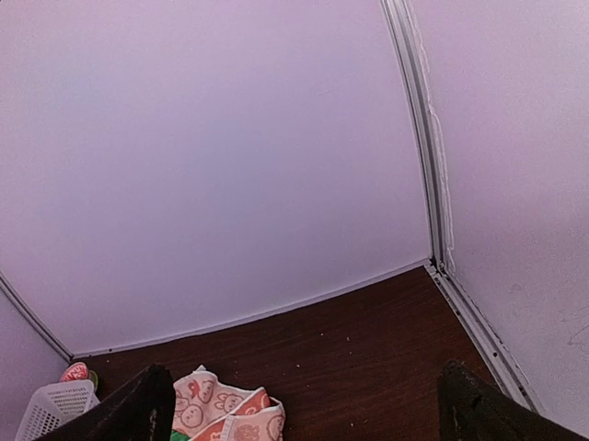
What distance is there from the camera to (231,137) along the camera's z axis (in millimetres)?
551

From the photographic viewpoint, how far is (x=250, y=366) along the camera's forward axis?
603mm

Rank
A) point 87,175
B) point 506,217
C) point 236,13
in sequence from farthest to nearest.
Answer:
point 87,175 > point 236,13 > point 506,217

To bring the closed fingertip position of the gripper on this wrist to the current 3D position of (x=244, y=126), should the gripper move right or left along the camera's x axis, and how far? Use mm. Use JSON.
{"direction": "left", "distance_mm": 101}

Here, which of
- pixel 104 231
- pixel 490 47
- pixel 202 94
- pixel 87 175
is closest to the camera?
pixel 490 47

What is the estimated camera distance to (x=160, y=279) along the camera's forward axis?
26.80 inches

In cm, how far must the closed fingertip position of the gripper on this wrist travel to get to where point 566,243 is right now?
35.4

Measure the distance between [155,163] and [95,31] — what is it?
0.297 meters

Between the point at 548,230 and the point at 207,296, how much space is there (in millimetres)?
691

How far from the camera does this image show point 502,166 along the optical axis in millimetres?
364

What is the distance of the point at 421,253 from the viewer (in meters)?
0.707

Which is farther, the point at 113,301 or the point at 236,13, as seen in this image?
the point at 113,301

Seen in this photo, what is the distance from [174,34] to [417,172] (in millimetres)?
541

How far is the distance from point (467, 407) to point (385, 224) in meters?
0.608

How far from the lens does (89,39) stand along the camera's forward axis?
428 mm

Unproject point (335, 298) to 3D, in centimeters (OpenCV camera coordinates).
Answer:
(8.4, 18.4, 70.2)

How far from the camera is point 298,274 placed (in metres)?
0.702

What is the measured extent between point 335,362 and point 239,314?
0.293 metres

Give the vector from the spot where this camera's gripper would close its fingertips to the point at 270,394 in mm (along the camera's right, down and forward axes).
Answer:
(-57, 281, 437)

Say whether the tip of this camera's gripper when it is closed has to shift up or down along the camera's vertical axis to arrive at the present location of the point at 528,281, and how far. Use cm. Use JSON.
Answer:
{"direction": "down", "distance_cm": 3.8}

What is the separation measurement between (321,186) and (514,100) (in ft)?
1.288

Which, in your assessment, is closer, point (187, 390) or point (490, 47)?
point (490, 47)

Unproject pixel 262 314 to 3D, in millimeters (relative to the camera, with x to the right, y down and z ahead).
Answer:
(-89, 235, 736)

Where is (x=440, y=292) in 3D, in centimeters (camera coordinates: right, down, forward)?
(29.8, 15.7, 60.2)

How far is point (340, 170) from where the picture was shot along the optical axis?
598 mm

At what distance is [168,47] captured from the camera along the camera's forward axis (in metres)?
0.462

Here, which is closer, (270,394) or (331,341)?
(270,394)
